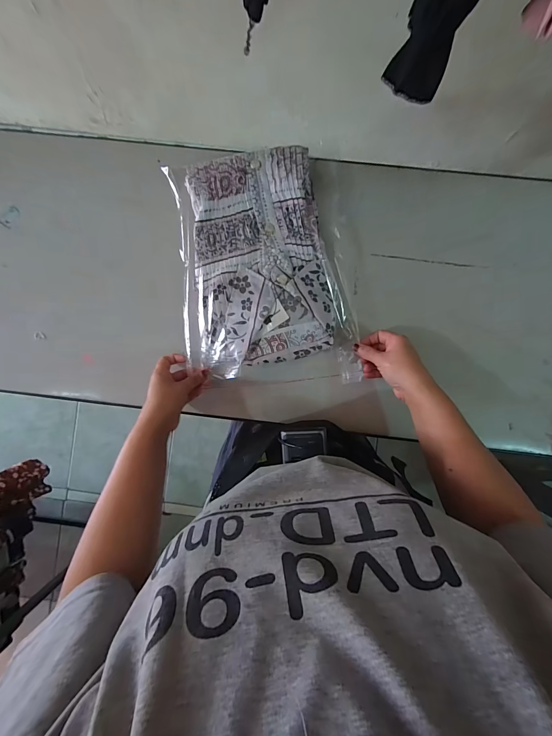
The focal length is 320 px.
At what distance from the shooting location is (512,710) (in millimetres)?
151

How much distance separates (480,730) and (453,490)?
0.872 feet

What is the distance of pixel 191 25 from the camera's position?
817mm

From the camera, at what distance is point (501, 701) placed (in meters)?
0.15

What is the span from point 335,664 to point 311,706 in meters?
0.02

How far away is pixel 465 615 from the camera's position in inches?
7.32

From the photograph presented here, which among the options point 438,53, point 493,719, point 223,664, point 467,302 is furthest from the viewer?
point 467,302

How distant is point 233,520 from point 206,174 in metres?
0.48

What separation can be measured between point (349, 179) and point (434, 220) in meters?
0.15

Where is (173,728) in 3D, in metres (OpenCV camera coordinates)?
(-0.050, 0.175, 0.155)

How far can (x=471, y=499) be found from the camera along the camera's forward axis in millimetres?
359

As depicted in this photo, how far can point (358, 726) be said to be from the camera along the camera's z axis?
5.74 inches

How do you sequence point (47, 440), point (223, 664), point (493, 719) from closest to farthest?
point (493, 719)
point (223, 664)
point (47, 440)

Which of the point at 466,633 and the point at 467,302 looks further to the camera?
the point at 467,302

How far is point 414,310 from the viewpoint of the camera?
537mm

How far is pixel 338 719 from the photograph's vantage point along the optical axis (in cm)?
15.0

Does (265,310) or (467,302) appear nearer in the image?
(265,310)

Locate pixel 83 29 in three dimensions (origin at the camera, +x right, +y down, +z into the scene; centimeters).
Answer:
(-52.4, -92.3, 87.1)

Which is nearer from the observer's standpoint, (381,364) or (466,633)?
(466,633)

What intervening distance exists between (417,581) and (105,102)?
1536mm

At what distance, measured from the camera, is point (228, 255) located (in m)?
0.49

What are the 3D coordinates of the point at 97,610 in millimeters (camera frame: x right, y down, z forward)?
(-148, 201, 265)

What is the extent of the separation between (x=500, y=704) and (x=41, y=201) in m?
0.78
